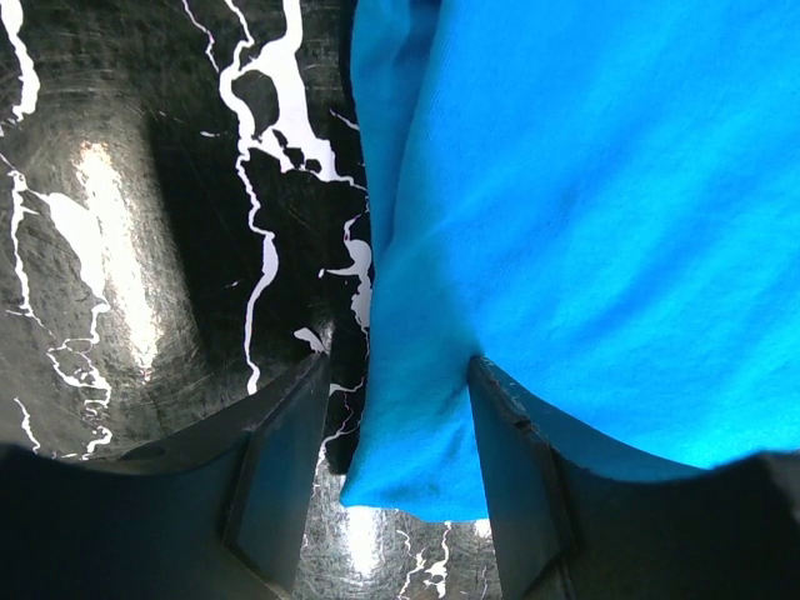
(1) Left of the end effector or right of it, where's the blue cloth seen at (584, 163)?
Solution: Right.
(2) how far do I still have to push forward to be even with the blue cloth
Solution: Approximately 1.0 inches.
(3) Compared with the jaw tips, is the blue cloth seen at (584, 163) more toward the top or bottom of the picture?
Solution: Top.
